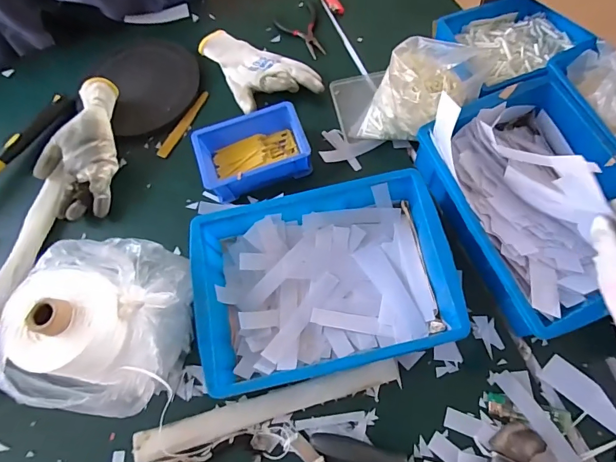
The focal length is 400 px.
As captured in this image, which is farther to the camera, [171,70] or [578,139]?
[171,70]

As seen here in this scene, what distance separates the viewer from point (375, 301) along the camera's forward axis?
1.542 feet

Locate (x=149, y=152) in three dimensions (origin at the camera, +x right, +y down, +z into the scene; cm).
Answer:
(-23.7, -11.8, 62.2)

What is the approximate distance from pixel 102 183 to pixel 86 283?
0.23 metres

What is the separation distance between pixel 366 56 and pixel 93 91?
410 mm

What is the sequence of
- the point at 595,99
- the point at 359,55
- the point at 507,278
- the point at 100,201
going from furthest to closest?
the point at 359,55 → the point at 100,201 → the point at 595,99 → the point at 507,278

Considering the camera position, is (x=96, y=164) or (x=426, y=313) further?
(x=96, y=164)

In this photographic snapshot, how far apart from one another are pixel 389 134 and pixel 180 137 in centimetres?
31.8

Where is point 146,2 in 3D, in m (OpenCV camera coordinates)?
(-0.280, -0.399, 0.720)

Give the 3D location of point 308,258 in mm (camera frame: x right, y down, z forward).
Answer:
(3, 34, 487)

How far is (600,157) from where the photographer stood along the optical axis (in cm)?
43.7

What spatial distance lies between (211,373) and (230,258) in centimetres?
15.1

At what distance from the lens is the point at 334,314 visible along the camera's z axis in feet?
1.53

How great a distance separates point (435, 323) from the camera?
0.44 meters

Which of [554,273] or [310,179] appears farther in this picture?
[310,179]

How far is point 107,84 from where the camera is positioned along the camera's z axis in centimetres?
61.4

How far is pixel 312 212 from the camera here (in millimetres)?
501

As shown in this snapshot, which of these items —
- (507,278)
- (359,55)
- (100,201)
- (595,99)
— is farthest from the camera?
(359,55)

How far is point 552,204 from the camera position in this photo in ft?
1.30

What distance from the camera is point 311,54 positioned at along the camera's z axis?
657mm

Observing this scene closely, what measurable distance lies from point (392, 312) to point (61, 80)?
2.306 ft

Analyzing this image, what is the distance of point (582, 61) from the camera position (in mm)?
483

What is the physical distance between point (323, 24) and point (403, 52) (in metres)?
0.24
